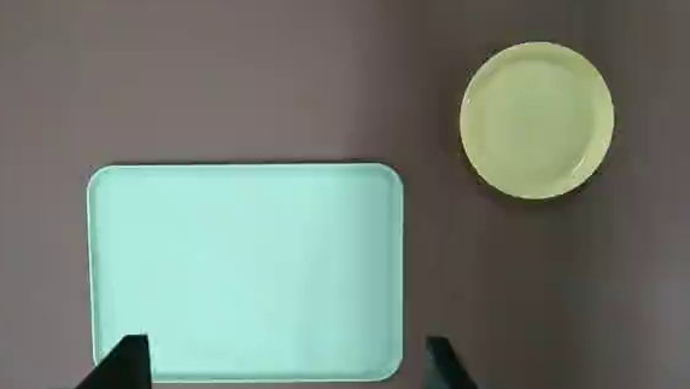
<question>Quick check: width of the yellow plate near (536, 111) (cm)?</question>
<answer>19 cm</answer>
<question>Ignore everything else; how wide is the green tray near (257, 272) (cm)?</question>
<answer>27 cm</answer>
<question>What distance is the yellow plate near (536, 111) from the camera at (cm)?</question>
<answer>57 cm</answer>
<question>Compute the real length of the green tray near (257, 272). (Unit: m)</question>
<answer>0.38 m</answer>
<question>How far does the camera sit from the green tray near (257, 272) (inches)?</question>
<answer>23 in</answer>
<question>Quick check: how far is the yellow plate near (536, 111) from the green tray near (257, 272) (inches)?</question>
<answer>15 in</answer>
